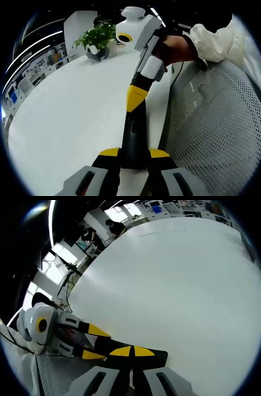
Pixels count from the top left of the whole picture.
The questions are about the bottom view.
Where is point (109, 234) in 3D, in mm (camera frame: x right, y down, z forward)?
(-732, -2373, 2102)

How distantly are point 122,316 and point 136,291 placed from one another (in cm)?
6.6

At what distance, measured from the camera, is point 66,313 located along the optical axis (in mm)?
129

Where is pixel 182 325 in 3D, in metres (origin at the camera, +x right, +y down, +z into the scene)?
(0.079, 0.031, 0.113)

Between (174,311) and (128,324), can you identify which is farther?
(128,324)

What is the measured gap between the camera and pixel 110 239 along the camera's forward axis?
2197 mm

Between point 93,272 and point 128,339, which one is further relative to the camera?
point 93,272

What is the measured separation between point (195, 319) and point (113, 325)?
16.2 centimetres

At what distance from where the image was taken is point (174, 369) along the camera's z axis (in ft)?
0.284

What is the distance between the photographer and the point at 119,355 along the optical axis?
72mm

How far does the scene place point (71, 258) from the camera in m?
2.415

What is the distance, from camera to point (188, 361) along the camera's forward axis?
0.082 m

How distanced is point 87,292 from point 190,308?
0.395 m

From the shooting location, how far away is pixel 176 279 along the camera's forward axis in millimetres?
156

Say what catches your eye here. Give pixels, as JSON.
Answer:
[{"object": "remote", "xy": [161, 355]}]

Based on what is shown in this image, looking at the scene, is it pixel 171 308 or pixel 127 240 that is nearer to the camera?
pixel 171 308

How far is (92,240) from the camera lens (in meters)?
1.620

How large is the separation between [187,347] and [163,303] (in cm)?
8.8
